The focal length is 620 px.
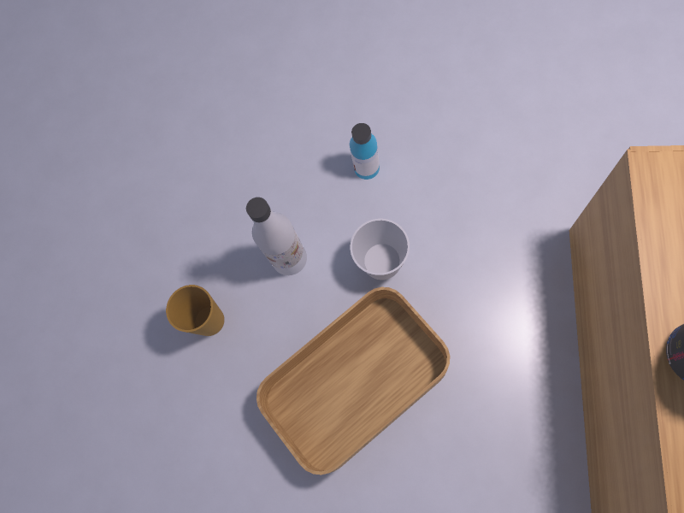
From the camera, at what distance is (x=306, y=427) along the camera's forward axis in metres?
0.96

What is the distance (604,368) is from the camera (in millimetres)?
827

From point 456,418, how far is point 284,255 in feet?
1.18

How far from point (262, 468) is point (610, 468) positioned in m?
0.49

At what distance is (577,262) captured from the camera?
95.8 centimetres

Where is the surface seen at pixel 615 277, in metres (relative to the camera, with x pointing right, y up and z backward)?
(0.343, -0.026, -0.782)

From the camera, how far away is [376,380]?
0.97m

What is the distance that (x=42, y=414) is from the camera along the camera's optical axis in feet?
3.32

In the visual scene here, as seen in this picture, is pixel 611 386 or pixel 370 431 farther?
pixel 370 431

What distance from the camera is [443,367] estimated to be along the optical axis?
0.96 meters

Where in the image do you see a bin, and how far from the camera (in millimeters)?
(352, 380), 972 millimeters

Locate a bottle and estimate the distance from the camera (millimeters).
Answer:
(364, 151), 981 millimeters

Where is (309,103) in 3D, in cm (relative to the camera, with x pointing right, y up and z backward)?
(-6.0, 27.8, -113.0)

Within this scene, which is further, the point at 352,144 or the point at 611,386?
the point at 352,144

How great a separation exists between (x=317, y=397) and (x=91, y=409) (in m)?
0.37

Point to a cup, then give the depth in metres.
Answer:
(380, 248), 1.030 metres

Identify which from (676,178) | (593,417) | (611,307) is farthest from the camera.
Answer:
(593,417)

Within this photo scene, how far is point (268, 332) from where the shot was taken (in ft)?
3.32

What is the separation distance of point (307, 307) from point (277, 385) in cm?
13.3

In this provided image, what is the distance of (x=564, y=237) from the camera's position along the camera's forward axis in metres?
1.01
